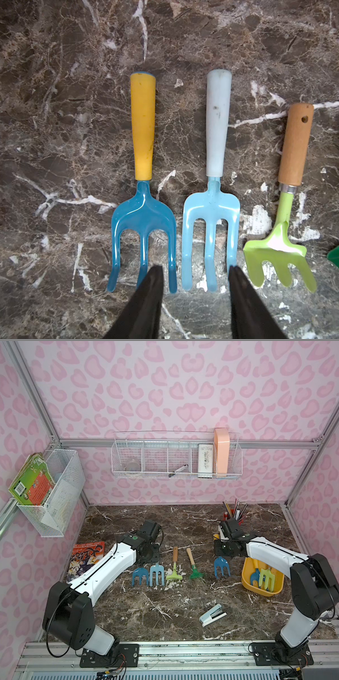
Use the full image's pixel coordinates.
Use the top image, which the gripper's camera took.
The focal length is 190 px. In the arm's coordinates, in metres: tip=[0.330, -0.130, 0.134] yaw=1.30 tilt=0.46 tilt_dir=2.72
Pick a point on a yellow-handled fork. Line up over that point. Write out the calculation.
Yellow-handled fork: at (142, 205)
Spot straight below the gripper: (187, 217)
Error right in the picture ≈ -0.048 m
Error up in the picture ≈ 0.013 m
Picture right, in the arm's axes = (cos(yaw), sin(yaw)) = (cos(1.30), sin(1.30)) = (0.267, 0.964)
Picture up, in the arm's axes = (-sin(yaw), cos(yaw)) = (-0.964, 0.267)
Move = error right · picture right + error up · picture up = -0.048 · (0.267, 0.964) + 0.013 · (-0.964, 0.267) = (-0.025, -0.043) m
Target = tip + move = (0.330, -0.130) + (-0.025, -0.043) = (0.305, -0.173) m
Length of the move = √((-0.025)² + (-0.043)²) = 0.050 m
Lined up already (within 0.02 m)? 0.050 ≥ 0.02, so no
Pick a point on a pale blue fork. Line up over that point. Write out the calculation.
Pale blue fork: at (211, 205)
Spot straight below the gripper: (187, 217)
Error right in the picture ≈ 0.026 m
Error up in the picture ≈ 0.012 m
Picture right, in the arm's axes = (cos(yaw), sin(yaw)) = (cos(1.30), sin(1.30)) = (0.267, 0.964)
Picture up, in the arm's axes = (-sin(yaw), cos(yaw)) = (-0.964, 0.267)
Move = error right · picture right + error up · picture up = 0.026 · (0.267, 0.964) + 0.012 · (-0.964, 0.267) = (-0.005, 0.028) m
Target = tip + move = (0.330, -0.130) + (-0.005, 0.028) = (0.325, -0.102) m
Length of the move = √((-0.005)² + 0.028²) = 0.028 m
Lined up already (within 0.02 m)? 0.028 ≥ 0.02, so no
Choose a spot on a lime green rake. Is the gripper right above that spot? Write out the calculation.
Lime green rake: at (283, 249)
Spot straight below the gripper: (187, 217)
Error right in the picture ≈ 0.109 m
Error up in the picture ≈ -0.038 m
Picture right, in the arm's axes = (cos(yaw), sin(yaw)) = (cos(1.30), sin(1.30)) = (0.267, 0.964)
Picture up, in the arm's axes = (-sin(yaw), cos(yaw)) = (-0.964, 0.267)
Move = error right · picture right + error up · picture up = 0.109 · (0.267, 0.964) + (-0.038) · (-0.964, 0.267) = (0.066, 0.095) m
Target = tip + move = (0.330, -0.130) + (0.066, 0.095) = (0.396, -0.035) m
Length of the move = √(0.066² + 0.095²) = 0.116 m
Lined up (within 0.02 m)? 0.116 ≥ 0.02, so no
